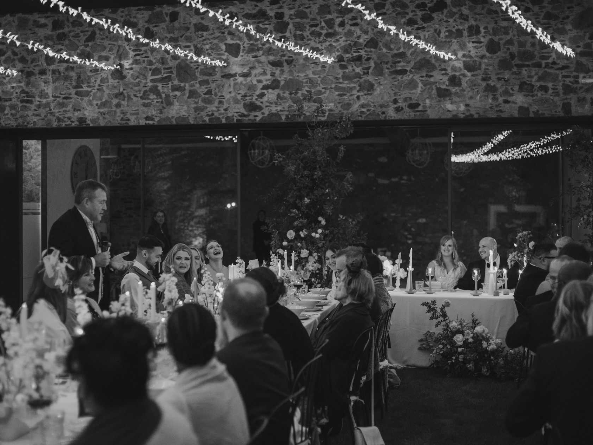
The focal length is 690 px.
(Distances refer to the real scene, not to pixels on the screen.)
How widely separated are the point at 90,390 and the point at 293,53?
885 centimetres

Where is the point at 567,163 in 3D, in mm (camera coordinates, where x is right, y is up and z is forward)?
(3801, 828, 9745)

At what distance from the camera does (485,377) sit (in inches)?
275

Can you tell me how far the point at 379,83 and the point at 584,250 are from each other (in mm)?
5157

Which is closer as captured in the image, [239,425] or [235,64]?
[239,425]

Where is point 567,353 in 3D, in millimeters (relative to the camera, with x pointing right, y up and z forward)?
(956, -463, 2448)

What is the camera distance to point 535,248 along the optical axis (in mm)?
6028

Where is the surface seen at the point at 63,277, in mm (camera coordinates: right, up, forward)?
(-1208, -288, 3552)

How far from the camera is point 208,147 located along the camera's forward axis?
10.6 m

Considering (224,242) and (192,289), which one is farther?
(224,242)

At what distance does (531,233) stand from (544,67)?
2287 millimetres

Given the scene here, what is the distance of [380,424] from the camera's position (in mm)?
5412

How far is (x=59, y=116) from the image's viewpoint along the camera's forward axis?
10.5 meters

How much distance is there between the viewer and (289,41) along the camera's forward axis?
998 cm

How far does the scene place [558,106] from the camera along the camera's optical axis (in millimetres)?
9459

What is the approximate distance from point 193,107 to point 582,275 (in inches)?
281

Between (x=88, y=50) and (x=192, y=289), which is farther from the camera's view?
(x=88, y=50)

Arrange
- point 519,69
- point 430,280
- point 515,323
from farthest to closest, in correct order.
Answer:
1. point 519,69
2. point 430,280
3. point 515,323

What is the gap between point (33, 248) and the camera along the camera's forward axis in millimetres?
11017

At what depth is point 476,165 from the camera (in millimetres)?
10035

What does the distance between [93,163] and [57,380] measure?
8303mm

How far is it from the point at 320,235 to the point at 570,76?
4.08 metres

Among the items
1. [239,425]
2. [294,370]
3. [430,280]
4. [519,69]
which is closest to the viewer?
[239,425]
